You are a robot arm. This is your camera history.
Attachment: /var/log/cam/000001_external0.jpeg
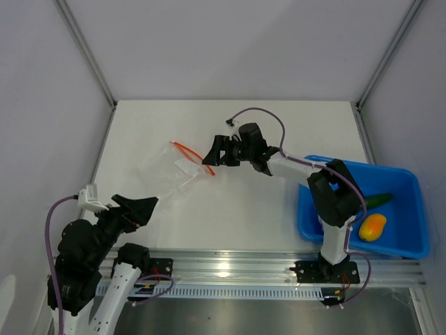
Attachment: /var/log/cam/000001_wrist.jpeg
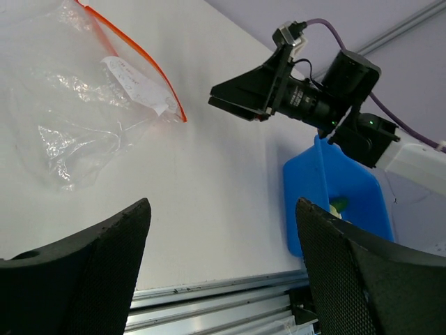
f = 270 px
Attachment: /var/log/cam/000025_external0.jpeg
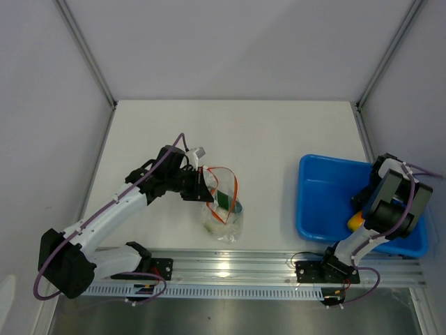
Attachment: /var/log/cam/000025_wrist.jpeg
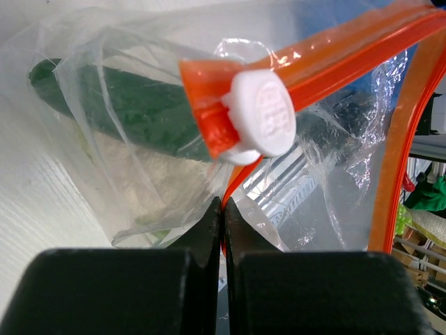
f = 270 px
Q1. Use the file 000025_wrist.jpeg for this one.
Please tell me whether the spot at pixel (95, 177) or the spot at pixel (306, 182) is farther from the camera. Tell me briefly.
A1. The spot at pixel (306, 182) is the farther one.

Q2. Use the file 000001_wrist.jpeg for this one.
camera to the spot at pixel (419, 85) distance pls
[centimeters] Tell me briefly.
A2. 82.5 cm or so.

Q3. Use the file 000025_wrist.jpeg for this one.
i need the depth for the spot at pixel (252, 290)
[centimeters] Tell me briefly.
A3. The camera is 3.2 cm from the spot at pixel (252, 290).

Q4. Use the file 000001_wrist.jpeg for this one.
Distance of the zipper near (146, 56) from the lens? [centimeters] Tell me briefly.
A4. Looks like 49.8 cm.

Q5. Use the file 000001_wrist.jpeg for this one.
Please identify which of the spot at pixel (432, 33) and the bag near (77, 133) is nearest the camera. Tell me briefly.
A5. It looks like the bag near (77, 133) is nearer.

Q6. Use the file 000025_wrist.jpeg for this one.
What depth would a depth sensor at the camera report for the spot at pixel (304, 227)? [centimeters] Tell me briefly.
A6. The spot at pixel (304, 227) sits about 53.5 cm away.

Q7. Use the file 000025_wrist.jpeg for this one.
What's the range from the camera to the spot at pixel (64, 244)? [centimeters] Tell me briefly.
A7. Its depth is about 25.0 cm.

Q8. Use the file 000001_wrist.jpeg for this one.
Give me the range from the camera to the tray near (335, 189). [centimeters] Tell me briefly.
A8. Its depth is about 87.9 cm.

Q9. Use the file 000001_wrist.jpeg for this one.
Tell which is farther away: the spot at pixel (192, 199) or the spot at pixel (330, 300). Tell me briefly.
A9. the spot at pixel (192, 199)

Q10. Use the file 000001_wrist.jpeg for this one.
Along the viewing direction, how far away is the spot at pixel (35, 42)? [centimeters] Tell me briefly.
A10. Looks like 38.0 cm.

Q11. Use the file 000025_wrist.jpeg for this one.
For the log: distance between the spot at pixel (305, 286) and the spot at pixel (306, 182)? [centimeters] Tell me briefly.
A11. approx 48.6 cm

